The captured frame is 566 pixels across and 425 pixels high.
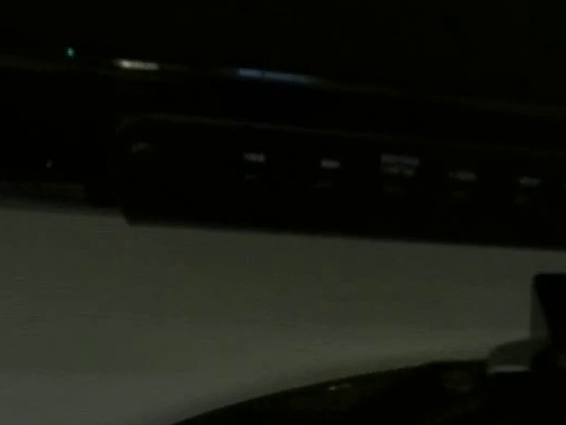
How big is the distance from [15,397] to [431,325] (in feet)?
0.42

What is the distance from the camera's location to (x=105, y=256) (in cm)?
24.4

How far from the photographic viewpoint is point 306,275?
0.817 feet

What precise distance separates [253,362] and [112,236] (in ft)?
0.19

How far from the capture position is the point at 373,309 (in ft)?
0.83

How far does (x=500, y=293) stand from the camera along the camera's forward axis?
253mm

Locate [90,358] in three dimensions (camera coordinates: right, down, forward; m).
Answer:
(-0.057, 0.045, 0.255)

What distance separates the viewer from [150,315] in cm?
25.1

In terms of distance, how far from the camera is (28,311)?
0.816 ft

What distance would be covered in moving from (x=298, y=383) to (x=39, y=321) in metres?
0.08

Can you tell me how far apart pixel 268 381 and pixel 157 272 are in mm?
51

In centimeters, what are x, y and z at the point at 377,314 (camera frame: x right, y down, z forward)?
(3.1, 3.3, 25.4)

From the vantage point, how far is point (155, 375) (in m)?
0.26

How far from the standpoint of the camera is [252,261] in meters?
0.25
